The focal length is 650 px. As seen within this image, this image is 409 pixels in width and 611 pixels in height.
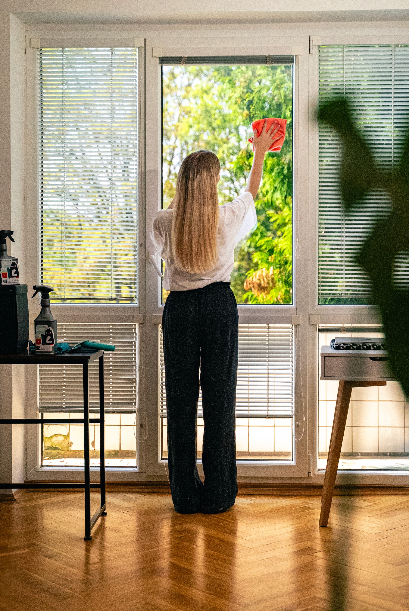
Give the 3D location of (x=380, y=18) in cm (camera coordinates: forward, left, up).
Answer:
(329, -89, 146)

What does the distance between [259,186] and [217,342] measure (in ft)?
2.76

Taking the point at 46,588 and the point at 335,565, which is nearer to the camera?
the point at 335,565

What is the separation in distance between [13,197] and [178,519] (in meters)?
1.77

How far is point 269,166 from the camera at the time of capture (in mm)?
3428

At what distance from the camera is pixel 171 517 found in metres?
3.02

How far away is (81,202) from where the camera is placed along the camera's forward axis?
343cm

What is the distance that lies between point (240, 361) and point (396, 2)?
6.36 feet

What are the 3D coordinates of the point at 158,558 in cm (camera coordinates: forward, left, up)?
(253, 18, -98)

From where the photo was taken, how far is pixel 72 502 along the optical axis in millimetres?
3251

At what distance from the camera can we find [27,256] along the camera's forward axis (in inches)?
136

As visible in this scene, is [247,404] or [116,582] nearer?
[116,582]

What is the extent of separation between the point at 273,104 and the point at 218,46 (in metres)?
0.41

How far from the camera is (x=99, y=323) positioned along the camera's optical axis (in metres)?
3.45

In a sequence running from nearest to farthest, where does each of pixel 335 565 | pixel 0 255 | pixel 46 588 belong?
pixel 335 565, pixel 46 588, pixel 0 255

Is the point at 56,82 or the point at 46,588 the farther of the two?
the point at 56,82

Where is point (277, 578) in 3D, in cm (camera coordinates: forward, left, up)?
(233, -26, -97)

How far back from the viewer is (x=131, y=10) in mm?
3232

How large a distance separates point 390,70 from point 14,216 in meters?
2.06

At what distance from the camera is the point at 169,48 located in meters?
3.38

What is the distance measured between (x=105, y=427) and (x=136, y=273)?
0.84 meters

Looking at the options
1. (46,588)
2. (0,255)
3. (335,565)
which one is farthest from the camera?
(0,255)

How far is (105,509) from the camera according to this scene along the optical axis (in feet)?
10.2
